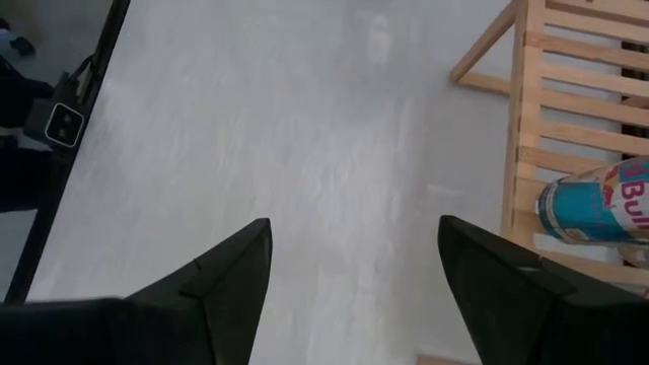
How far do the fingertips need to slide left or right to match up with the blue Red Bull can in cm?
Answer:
15.7 centimeters right.
